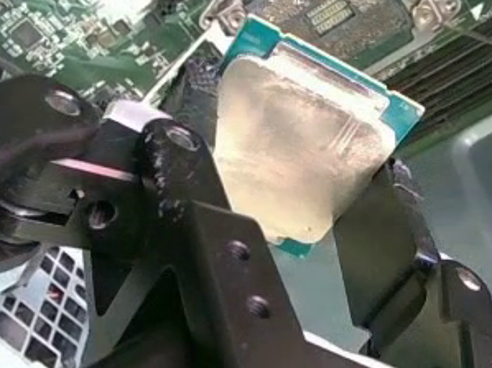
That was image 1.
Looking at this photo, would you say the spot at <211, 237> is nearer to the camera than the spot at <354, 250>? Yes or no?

Yes

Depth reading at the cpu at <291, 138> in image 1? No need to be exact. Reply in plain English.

From the lens, the cpu at <291, 138> in image 1 is about 15 centimeters away.

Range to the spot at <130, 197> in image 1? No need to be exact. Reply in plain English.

The distance from the camera to the spot at <130, 197> in image 1 is 11 centimeters.

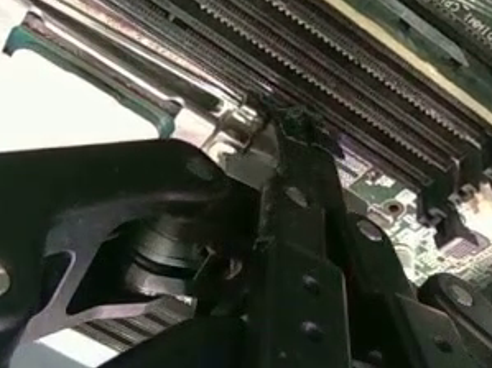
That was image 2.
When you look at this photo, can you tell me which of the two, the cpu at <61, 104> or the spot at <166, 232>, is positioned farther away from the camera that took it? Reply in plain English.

Of the cpu at <61, 104> and the spot at <166, 232>, the one farther from the camera is the cpu at <61, 104>.

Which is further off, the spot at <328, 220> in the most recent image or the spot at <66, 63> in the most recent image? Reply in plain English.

Between the spot at <328, 220> in the most recent image and the spot at <66, 63> in the most recent image, the object deeper in the scene is the spot at <66, 63> in the most recent image.

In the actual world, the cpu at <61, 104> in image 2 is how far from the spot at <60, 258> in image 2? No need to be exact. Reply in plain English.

The 3D distance between the cpu at <61, 104> in image 2 and the spot at <60, 258> in image 2 comes to 7 centimeters.

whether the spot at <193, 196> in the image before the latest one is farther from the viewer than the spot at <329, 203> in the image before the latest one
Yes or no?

No

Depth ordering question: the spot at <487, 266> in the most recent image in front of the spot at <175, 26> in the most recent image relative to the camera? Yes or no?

No

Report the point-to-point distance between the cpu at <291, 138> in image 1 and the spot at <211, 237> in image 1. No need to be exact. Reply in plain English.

In the real scene, the cpu at <291, 138> in image 1 and the spot at <211, 237> in image 1 are separated by 6 centimeters, point to point.

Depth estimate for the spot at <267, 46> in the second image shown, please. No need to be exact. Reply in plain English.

The spot at <267, 46> in the second image shown appears at a camera distance of 14 centimeters.

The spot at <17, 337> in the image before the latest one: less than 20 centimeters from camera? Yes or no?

No

